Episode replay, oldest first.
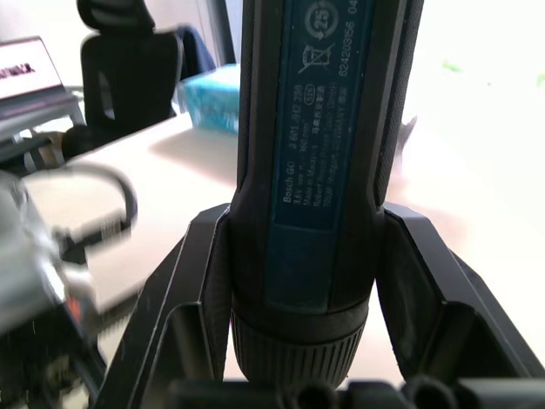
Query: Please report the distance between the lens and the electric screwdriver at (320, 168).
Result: Roughly 2.6 inches.
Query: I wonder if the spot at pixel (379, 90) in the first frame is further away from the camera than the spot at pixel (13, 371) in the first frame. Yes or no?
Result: no
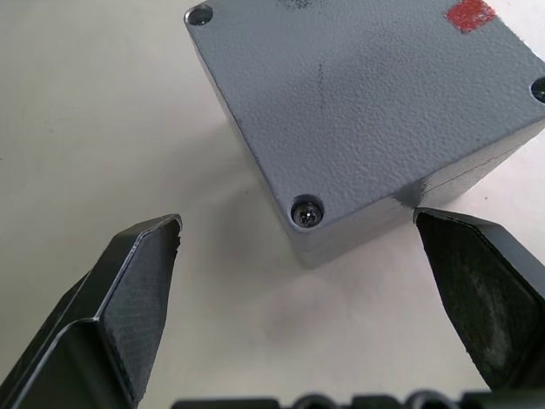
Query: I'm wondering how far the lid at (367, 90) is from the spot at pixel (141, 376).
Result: They're about 3.3 inches apart.
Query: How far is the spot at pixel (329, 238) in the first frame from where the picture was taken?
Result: It's roughly 2.9 inches from the lens.
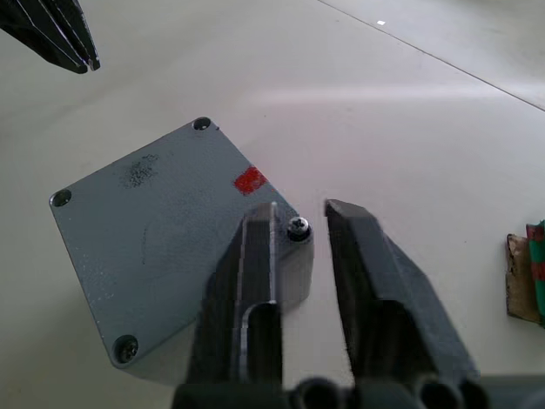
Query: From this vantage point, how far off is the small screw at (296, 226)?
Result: Around 4.2 inches.
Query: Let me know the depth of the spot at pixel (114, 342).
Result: Looks like 3.9 inches.
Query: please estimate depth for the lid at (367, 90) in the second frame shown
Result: 3.3 inches, roughly.
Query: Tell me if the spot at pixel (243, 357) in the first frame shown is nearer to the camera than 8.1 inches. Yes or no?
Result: yes
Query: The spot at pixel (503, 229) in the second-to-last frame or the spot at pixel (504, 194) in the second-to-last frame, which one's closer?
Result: It's the spot at pixel (503, 229) in the second-to-last frame.
